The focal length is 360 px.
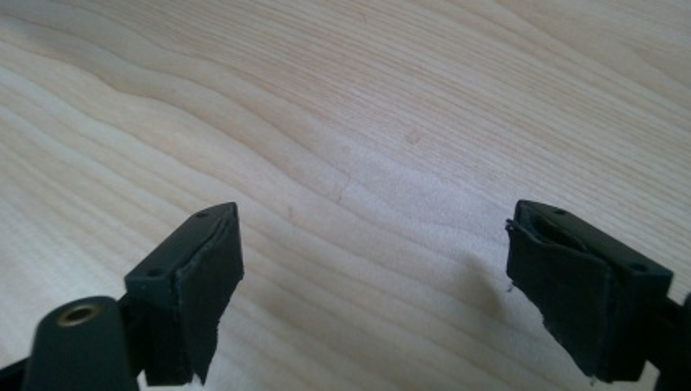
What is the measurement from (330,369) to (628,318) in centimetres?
7.4

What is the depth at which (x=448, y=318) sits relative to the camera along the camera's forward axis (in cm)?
10.8

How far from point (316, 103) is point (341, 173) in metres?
0.033

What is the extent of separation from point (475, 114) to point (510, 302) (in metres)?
0.070

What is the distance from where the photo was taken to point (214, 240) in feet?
0.250

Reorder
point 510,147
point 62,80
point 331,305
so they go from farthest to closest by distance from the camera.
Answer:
point 62,80 → point 510,147 → point 331,305

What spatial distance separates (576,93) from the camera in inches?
5.49

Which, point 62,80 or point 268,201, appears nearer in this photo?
point 268,201

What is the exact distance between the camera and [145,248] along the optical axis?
0.395 feet

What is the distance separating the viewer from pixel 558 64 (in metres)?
0.146

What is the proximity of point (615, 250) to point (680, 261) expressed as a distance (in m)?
0.072

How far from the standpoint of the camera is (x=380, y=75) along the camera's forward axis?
14.7 centimetres

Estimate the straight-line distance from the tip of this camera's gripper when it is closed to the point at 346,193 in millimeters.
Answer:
17

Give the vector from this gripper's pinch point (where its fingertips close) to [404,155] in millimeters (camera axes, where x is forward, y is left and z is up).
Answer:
(19, -13, 21)

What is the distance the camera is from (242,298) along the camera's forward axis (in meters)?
0.113

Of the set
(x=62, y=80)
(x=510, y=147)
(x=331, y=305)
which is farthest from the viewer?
(x=62, y=80)

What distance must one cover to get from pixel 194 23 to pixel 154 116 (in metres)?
0.053

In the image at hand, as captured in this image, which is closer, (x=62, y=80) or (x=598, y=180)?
(x=598, y=180)

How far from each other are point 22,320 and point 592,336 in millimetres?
157

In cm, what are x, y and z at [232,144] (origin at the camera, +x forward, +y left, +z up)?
(13.6, 4.3, 2.0)

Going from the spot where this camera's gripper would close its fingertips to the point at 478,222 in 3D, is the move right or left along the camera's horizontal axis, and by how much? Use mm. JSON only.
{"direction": "right", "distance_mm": 36}

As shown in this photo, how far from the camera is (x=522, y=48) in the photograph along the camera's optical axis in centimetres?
15.0

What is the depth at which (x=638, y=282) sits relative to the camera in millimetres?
60

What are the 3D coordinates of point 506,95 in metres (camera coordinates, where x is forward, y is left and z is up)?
(0.140, -0.064, 0.040)

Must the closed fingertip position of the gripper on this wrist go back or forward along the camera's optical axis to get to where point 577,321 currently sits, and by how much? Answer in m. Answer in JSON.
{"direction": "back", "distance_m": 0.042}

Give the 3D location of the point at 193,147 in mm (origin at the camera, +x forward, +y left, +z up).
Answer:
(136, 58, 18)
